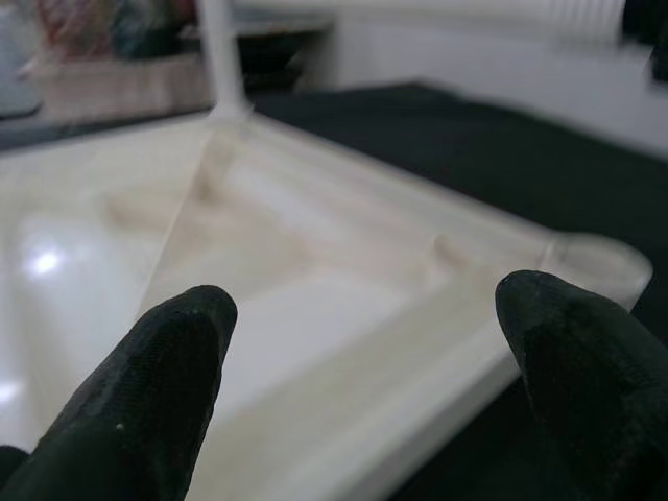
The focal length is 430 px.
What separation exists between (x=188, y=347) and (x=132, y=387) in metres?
0.01

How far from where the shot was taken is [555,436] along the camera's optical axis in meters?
0.08

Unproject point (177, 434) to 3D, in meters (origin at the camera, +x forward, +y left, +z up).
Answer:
(0.070, 0.026, -0.030)

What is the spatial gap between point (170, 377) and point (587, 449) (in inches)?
2.73

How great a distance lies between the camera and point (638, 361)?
63 mm

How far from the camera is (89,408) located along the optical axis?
60 mm

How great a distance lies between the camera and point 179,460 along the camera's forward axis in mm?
70

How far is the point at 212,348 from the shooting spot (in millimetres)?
85

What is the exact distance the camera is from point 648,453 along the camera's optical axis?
0.06 metres

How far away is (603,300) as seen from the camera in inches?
3.07

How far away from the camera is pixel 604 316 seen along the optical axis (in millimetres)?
72

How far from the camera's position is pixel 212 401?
85 mm

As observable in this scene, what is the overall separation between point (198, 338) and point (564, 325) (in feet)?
0.22

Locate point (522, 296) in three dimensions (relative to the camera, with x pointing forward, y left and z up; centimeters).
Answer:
(9.1, -4.0, -1.0)

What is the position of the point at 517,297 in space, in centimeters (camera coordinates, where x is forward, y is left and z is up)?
(9.3, -3.9, -1.1)
